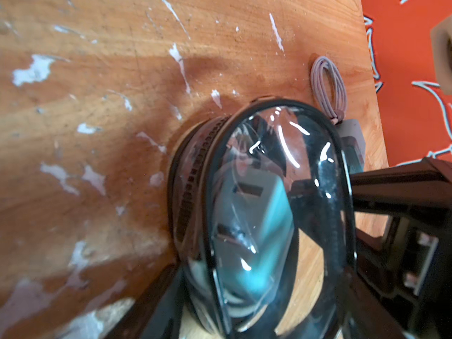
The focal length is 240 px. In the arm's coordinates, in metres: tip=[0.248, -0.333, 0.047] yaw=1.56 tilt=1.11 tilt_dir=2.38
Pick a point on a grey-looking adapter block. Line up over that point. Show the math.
Grey-looking adapter block: pixel (351, 143)
Spot straight below the gripper: (210, 267)
Error right in the picture ≈ 0.151 m
Error up in the picture ≈ 0.083 m
Picture right, in the arm's axes = (cos(yaw), sin(yaw)) = (cos(1.56), sin(1.56)) = (0.011, 1.000)
Picture up, in the arm's axes = (-sin(yaw), cos(yaw)) = (-1.000, 0.011)
Move = error right × picture right + error up × picture up = 0.151 × (0.011, 1.000) + 0.083 × (-1.000, 0.011) = (-0.081, 0.152) m
Goal = tip + move = (0.248, -0.333) + (-0.081, 0.152) = (0.167, -0.181) m
Distance to move = √((-0.081)² + 0.152²) = 0.172 m
Lined up already (within 0.02 m)? 0.172 ≥ 0.02, so no
